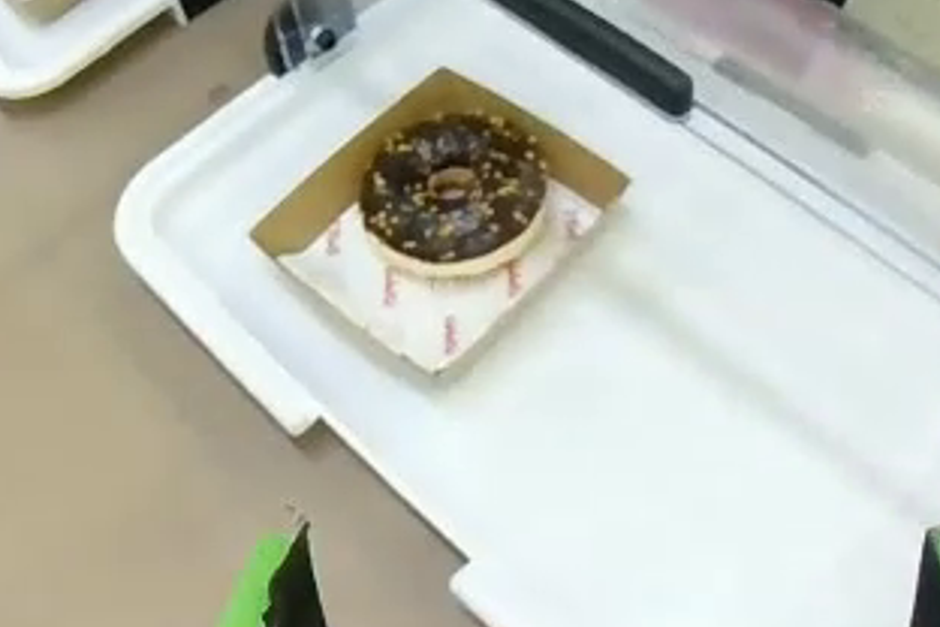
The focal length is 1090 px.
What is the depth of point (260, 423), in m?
0.49
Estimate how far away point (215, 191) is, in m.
0.55
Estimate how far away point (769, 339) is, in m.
0.51
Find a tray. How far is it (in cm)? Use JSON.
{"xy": [697, 556], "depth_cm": 45.2}
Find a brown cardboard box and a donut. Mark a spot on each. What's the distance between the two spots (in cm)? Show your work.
Brown cardboard box: pixel (435, 324), depth ≈ 51.3 cm
Donut: pixel (456, 185), depth ≈ 53.5 cm
Gap in the image plane ≈ 6.7 cm
Depth gap = 53.5 − 51.3 = 2.2 cm
Distance = √(gap in the image plane² + depth gap²) = √(6.7² + 2.2²) = 7.1 cm
